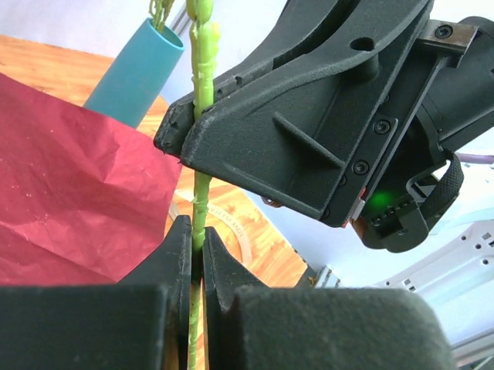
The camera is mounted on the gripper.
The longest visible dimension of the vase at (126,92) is 16 centimetres.
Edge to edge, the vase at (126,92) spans 8 centimetres.
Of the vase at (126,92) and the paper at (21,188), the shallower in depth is the paper.
